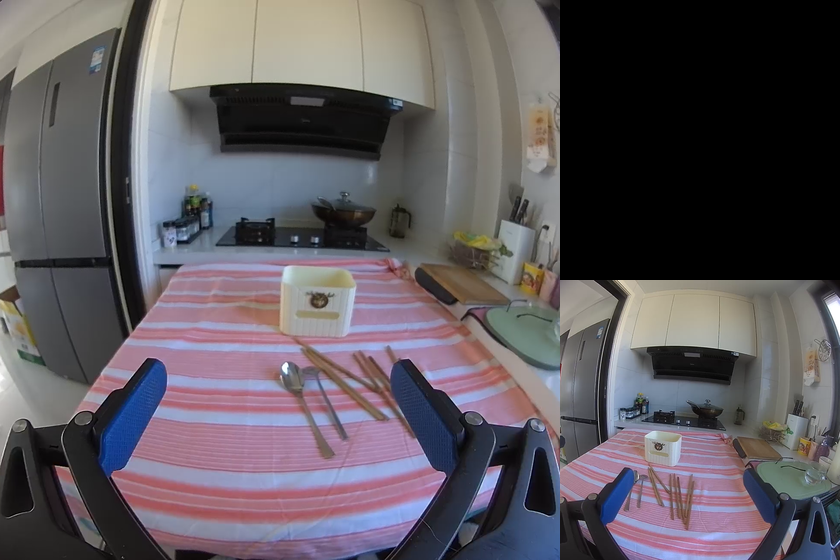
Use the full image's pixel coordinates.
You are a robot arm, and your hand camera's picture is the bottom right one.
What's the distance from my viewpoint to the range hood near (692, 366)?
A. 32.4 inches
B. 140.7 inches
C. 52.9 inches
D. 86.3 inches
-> C. 52.9 inches
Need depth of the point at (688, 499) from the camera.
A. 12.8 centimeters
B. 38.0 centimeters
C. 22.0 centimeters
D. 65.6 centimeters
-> B. 38.0 centimeters
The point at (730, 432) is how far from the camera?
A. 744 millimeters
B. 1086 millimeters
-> B. 1086 millimeters
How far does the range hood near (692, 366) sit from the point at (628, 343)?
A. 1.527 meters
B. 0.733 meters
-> B. 0.733 meters
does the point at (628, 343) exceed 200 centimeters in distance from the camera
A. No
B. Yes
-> A. No
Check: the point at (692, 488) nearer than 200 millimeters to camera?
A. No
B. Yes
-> A. No
